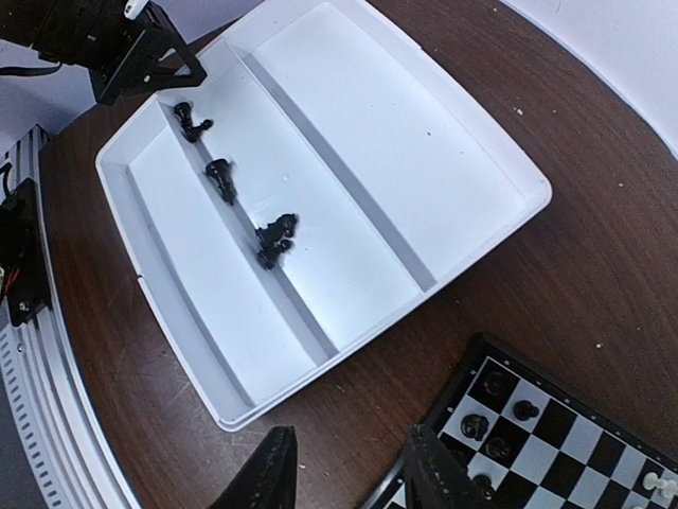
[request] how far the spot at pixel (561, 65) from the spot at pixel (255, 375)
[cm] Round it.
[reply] 50 centimetres
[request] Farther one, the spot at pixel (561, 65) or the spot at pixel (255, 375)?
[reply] the spot at pixel (561, 65)
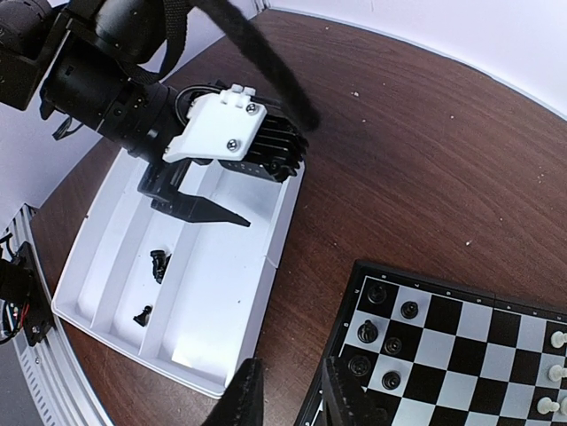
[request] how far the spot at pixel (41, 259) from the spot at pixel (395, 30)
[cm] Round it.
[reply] 75 centimetres
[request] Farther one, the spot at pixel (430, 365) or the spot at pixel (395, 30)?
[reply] the spot at pixel (395, 30)
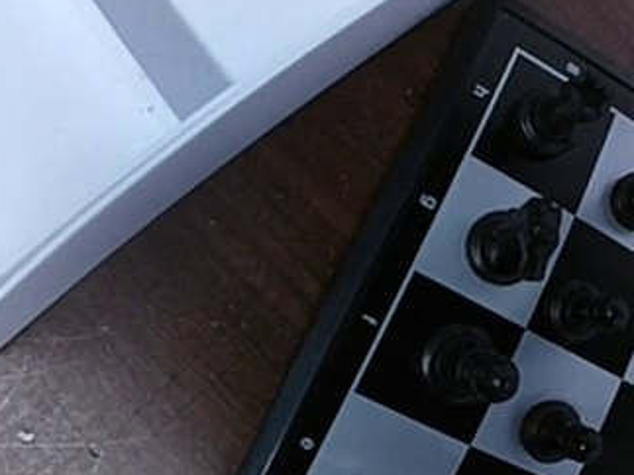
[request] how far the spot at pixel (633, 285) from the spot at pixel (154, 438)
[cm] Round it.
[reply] 13 centimetres
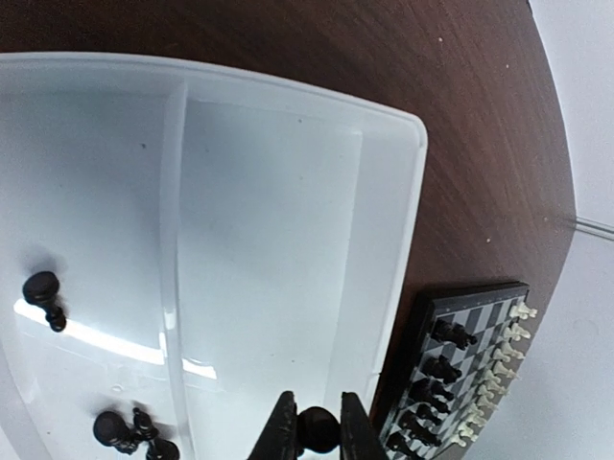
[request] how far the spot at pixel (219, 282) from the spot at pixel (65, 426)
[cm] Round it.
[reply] 11 centimetres
